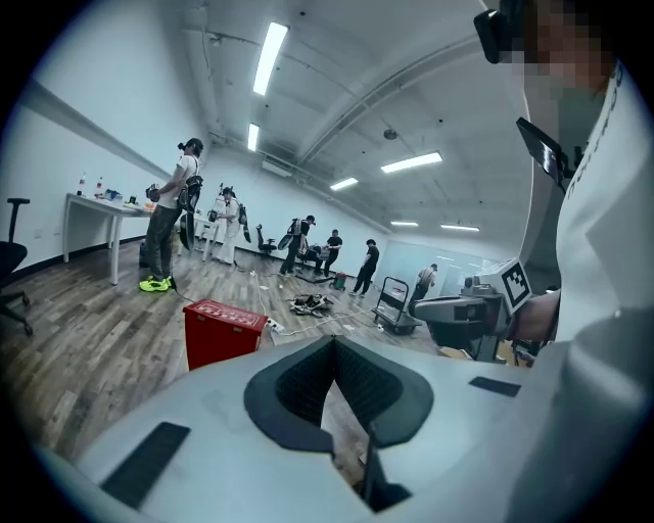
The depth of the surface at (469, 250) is 442cm.
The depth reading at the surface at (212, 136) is 313cm.
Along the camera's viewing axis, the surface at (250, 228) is 463cm out.
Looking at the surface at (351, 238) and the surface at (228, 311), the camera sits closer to the surface at (228, 311).
